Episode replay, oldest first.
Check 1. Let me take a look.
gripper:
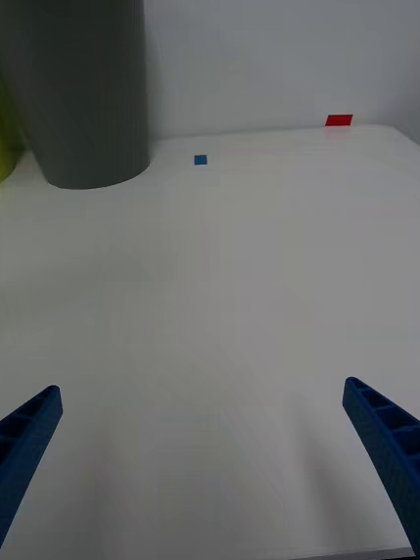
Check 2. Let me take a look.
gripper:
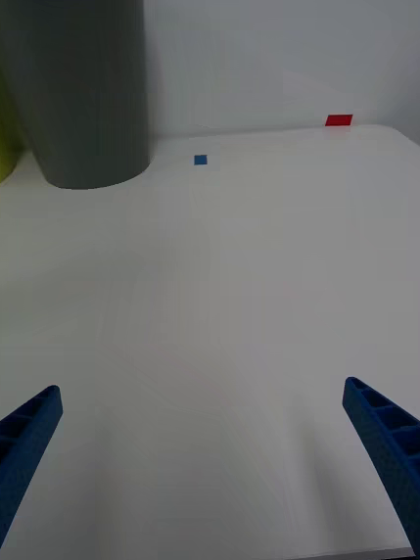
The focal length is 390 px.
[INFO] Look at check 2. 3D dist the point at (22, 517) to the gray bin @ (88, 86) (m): 0.414
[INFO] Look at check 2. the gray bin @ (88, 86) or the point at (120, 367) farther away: gray bin @ (88, 86)
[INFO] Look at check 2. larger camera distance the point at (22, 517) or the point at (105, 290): point at (105, 290)
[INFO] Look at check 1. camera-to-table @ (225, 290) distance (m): 0.338
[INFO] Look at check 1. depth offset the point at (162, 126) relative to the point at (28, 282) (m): 0.288
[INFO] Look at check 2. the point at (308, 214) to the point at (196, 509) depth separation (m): 0.237
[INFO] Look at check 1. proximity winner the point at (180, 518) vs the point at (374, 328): point at (180, 518)
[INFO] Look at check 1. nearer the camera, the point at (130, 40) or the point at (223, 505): point at (223, 505)
